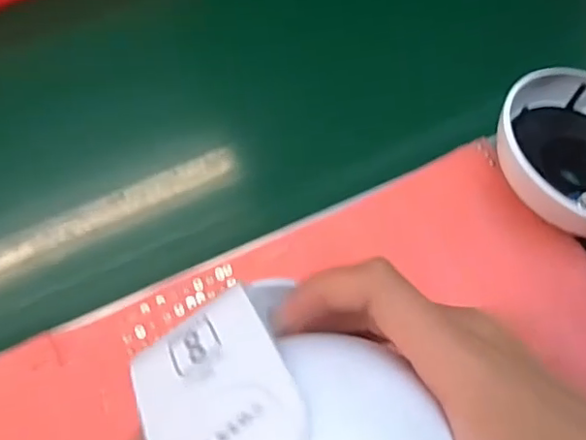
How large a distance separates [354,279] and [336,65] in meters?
0.532

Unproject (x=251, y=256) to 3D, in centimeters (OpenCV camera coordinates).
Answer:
(-2.7, 2.4, 38.8)

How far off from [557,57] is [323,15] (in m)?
0.271

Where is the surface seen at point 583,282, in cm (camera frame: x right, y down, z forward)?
(17.1, 3.7, 32.4)

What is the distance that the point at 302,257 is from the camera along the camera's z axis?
1.230 ft

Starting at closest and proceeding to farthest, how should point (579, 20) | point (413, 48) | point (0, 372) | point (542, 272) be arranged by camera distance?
point (542, 272) < point (0, 372) < point (579, 20) < point (413, 48)

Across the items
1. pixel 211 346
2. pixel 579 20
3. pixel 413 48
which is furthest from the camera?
pixel 413 48

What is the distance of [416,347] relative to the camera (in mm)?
180

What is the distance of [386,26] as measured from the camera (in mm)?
652

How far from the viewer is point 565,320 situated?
1.047 ft

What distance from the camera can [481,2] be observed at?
0.608m

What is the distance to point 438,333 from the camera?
180 mm

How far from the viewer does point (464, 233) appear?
0.360 meters

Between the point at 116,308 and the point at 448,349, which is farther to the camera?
the point at 116,308

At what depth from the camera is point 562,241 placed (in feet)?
1.104

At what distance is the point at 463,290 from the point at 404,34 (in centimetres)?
39.5

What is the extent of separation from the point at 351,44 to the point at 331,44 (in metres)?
0.024

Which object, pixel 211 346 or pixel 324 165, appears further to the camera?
pixel 324 165

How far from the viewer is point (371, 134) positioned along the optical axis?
0.677m

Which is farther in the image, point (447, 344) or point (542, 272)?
point (542, 272)

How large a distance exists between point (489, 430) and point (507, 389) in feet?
0.045

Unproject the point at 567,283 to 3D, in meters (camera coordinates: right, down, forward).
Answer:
(0.162, 0.038, 0.327)

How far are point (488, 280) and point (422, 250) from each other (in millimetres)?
45
